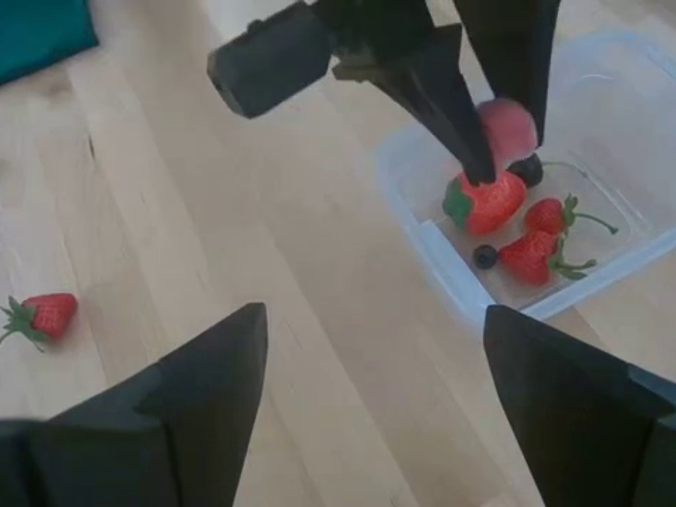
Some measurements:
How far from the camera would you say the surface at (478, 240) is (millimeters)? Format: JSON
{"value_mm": 305}

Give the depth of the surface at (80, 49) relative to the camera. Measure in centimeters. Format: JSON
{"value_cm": 44.4}

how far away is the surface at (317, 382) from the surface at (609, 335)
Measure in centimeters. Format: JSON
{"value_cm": 18.0}

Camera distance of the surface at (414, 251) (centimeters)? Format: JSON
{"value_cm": 31.3}

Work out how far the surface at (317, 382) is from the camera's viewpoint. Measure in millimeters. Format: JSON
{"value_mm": 286}

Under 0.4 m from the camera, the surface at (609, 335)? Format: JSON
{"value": true}

